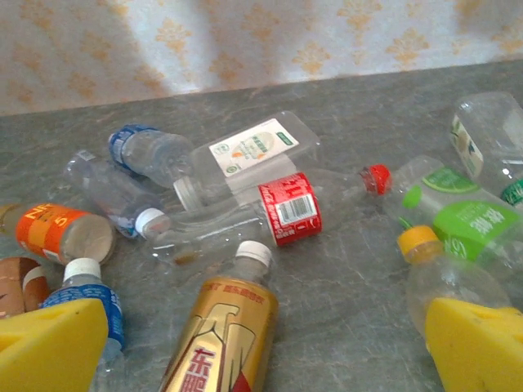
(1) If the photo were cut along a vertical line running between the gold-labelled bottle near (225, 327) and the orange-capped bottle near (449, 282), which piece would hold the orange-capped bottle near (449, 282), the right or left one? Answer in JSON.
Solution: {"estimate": "right"}
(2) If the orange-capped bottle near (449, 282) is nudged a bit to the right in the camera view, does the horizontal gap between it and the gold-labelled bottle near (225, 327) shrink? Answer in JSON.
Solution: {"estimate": "no"}
